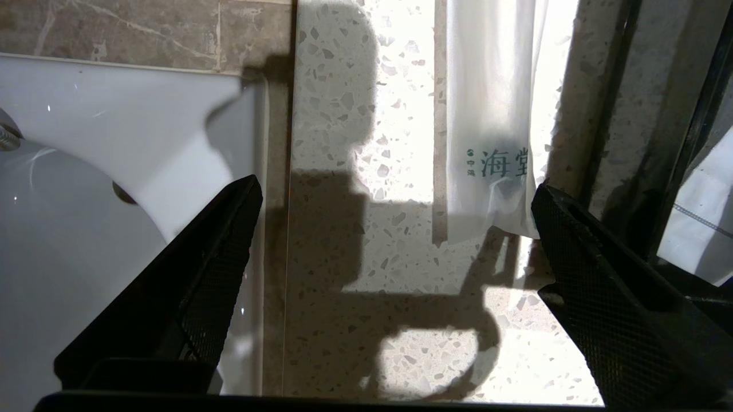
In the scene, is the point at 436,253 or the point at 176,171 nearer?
the point at 436,253

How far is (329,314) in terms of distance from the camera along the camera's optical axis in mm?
156

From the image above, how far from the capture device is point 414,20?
129 millimetres

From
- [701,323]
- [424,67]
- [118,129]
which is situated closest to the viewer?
[701,323]

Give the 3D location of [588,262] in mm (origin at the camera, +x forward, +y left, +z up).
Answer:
(92, -55, -14)

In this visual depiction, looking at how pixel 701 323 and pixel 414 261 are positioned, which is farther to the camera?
pixel 414 261

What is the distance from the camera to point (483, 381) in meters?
0.163

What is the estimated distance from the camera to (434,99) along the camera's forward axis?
135mm

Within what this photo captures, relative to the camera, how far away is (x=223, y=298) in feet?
0.298

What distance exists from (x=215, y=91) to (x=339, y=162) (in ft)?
1.189

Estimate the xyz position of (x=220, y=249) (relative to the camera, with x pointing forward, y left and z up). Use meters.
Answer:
(0.091, 0.036, -0.010)

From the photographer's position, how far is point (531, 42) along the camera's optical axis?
0.128 m

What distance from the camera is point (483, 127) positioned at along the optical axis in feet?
0.439

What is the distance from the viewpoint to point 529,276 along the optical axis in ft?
0.495

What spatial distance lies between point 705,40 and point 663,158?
39mm

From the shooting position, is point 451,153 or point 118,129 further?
point 118,129

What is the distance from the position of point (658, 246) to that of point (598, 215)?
0.077 ft

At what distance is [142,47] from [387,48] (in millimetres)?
505

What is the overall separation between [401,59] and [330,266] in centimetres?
8.3

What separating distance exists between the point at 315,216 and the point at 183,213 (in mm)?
353

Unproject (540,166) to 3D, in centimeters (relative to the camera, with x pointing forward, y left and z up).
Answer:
(14.1, -6.5, 1.6)

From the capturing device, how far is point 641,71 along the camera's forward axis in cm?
12.8

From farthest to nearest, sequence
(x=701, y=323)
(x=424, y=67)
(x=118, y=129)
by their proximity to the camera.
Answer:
1. (x=118, y=129)
2. (x=424, y=67)
3. (x=701, y=323)
